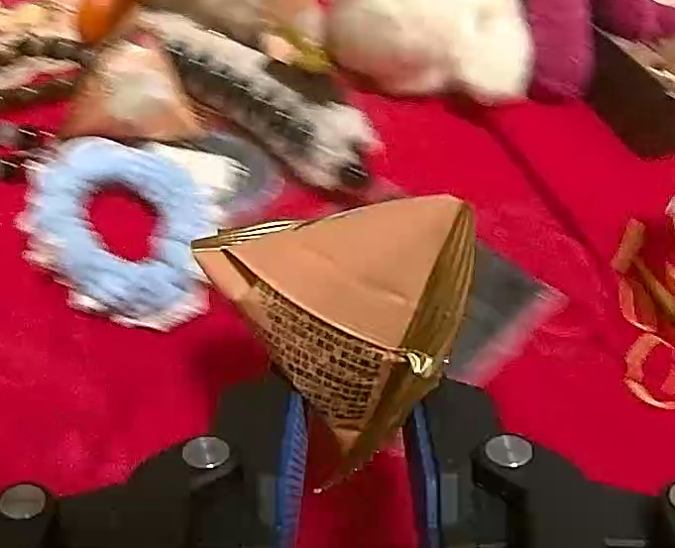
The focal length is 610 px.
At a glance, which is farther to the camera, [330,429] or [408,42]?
[408,42]

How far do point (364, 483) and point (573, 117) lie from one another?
217 millimetres

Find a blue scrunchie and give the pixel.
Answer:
(111, 231)

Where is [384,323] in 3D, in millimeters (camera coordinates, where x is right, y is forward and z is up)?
(7, 91, -8)

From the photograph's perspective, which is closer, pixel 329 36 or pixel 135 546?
pixel 135 546

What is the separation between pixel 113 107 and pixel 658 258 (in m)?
0.219

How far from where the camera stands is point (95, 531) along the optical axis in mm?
68

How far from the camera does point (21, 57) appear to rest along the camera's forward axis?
25.1cm

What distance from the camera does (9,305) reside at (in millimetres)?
163

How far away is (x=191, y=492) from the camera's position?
2.83 inches

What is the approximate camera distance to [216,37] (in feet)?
0.793

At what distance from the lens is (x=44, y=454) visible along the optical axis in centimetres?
13.8

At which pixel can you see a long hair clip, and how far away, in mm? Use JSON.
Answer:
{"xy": [270, 103], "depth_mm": 223}

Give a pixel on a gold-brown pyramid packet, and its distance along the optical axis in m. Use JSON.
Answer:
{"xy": [354, 290], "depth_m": 0.094}

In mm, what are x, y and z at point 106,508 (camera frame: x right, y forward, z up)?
(-30, 72, -32)

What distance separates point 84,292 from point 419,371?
0.109m

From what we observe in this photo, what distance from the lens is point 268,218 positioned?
205mm

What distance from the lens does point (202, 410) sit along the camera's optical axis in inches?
6.09

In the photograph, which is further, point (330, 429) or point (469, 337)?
point (469, 337)
